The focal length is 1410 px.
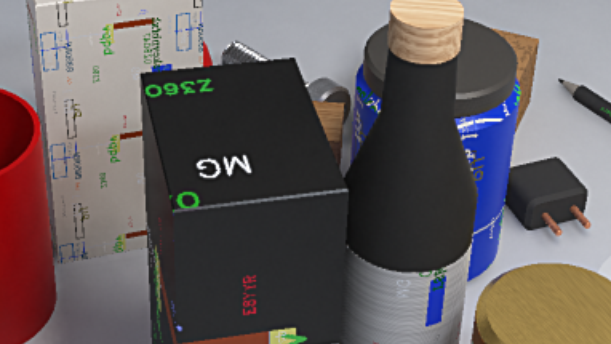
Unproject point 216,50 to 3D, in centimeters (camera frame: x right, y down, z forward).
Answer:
(-6.1, -8.3, 96.2)

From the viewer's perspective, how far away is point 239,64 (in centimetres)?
63.2

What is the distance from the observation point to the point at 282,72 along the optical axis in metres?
0.628

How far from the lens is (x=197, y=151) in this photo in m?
0.580

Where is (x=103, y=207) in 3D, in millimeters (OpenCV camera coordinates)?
(-110, 19, 770)

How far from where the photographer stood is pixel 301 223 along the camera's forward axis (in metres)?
0.568

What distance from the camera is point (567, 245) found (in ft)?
2.658

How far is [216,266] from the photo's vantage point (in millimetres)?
572

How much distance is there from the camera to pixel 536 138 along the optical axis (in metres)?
0.892

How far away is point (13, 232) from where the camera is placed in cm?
69.1

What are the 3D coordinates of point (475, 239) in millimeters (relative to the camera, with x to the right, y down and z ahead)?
(91, 36, 757)

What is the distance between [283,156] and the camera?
58.0 centimetres
